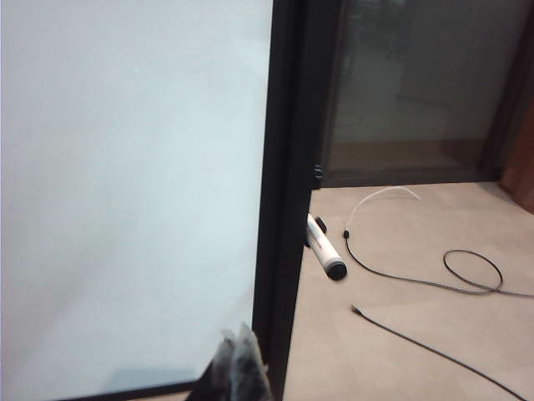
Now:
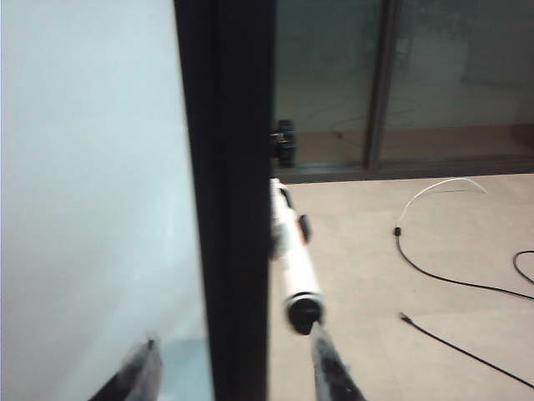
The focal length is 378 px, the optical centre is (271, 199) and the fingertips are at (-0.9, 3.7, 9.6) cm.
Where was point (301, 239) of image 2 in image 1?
[322, 232]
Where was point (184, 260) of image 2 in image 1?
[244, 247]
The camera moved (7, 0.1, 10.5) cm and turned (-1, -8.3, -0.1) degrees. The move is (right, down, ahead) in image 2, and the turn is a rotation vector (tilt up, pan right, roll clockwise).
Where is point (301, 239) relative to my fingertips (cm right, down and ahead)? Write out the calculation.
Match in image 1: (322, 232)
Lens distortion: small
With the camera's turn undone = (322, 232) rotated by (1, 8.3, 0.1) degrees = (379, 226)
Disparity in x = 379 - 301 = 78 px
Pixels from centre = 379 - 271 = 108 px
Depth = (focal length * move right - pixels from centre * move ahead) / disparity = (378 * 7 - 108 * 10.5) / 78 = (2646 - 1134) / 78 = 1512 / 78 = 19.4 cm
Right of the camera = (x - centre x) * depth / focal length = (301 - 271) * 19.4 / 378 = 1.5 cm
Down from the camera = (y - centre y) * depth / focal length = (239 - 199) * 19.4 / 378 = 2.1 cm
From the fingertips = (right, down, depth) - fingertips = (1.5, 2.1, 19.4) - (-0.9, 3.7, 9.6) = (2.4, -1.6, 9.8) cm
Between the fingers? no
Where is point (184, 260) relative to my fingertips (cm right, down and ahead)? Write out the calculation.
Match in image 1: (244, 247)
Lens distortion: small
With the camera's turn undone = (244, 247) rotated by (1, 8.3, 0.1) degrees = (299, 240)
Disparity in x = 299 - 184 = 115 px
Pixels from centre = 299 - 271 = 28 px
Depth = (focal length * move right - pixels from centre * move ahead) / disparity = (378 * 7 - 28 * 10.5) / 115 = (2646 - 294) / 115 = 2352 / 115 = 20.5 cm
Right of the camera = (x - centre x) * depth / focal length = (184 - 271) * 20.5 / 378 = -4.7 cm
Down from the camera = (y - centre y) * depth / focal length = (260 - 199) * 20.5 / 378 = 3.3 cm
From the fingertips = (right, down, depth) - fingertips = (-4.7, 3.3, 20.5) - (-0.9, 3.7, 9.6) = (-3.8, -0.4, 10.9) cm
Between the fingers? no
